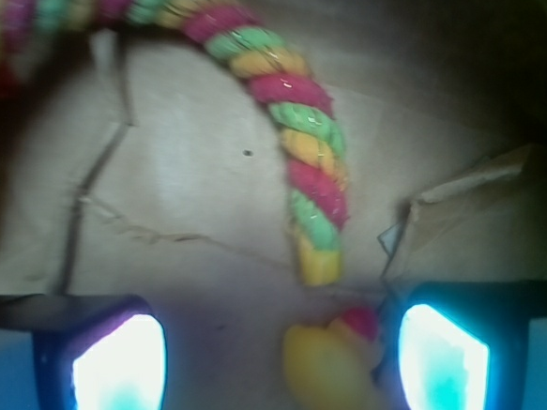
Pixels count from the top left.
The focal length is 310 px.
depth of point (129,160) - 10.2 cm
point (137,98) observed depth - 10.3 cm
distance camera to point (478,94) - 10.0 cm
